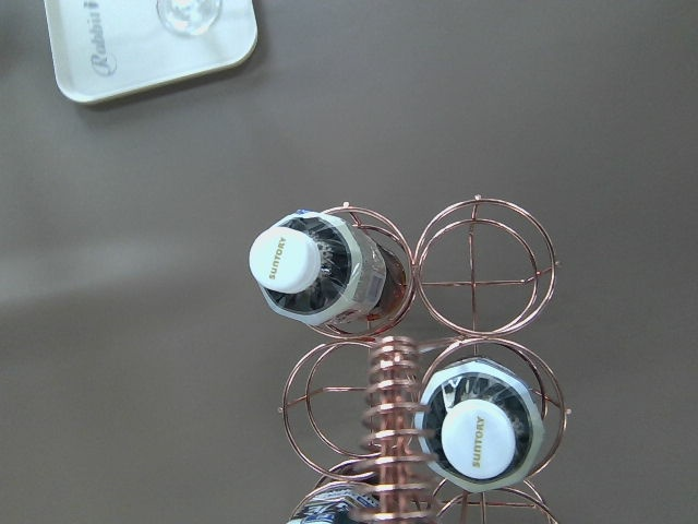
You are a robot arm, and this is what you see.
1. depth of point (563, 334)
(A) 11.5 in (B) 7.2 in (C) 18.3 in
C
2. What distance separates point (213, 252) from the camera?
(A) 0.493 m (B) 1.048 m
A
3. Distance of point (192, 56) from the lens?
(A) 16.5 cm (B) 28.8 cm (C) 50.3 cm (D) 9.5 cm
C
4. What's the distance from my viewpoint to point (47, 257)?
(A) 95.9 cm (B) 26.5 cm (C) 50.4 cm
C
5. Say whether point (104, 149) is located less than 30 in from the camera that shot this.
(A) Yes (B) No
A
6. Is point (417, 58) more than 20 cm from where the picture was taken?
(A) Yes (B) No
A
